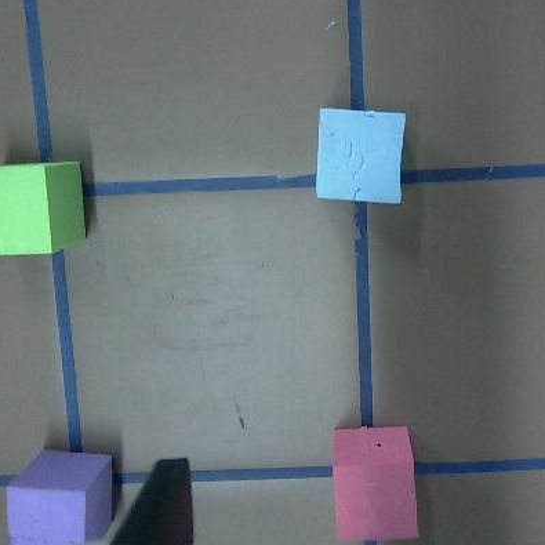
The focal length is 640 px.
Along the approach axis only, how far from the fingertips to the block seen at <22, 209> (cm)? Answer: 29.4
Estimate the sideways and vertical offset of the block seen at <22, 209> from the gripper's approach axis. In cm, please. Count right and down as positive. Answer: [-23.2, -4.6]
